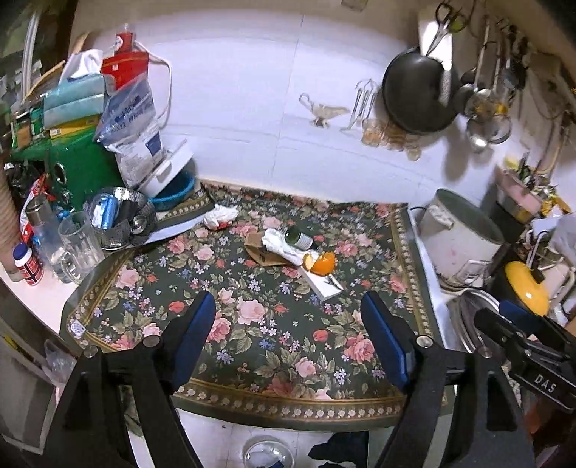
[request] Farther one, the point at (183, 334) or the point at (274, 324)? Reply in plain English.
[reply] The point at (274, 324), it's more distant.
[request] camera to the point at (286, 177) distance pls
Round it. Reply in plain English.
[reply] The depth is 25 in.
[request] dist the point at (375, 165) to the point at (310, 219)? Round it. Reply in plain English.
[reply] That's roughly 9 in.
[request] If I'm looking through this camera, how far away is the point at (342, 177)? Round it. Reply in plain English.
[reply] It's about 24 in away.
[request] please estimate depth for the point at (375, 165)
Round it. Reply in plain English.
[reply] The camera is 23 in from the point at (375, 165).
[request] Report the depth value at the point at (310, 219). Round it. Reply in plain English.
[reply] It's about 25 in away.
[request] Depth to the point at (376, 160), please. Round it. Reply in plain English.
[reply] The camera is 22 in from the point at (376, 160).
[request] If you stretched a string from the point at (342, 177) straight to the point at (376, 160), how long would it be? Round it. Reply in plain English.
[reply] 4 in
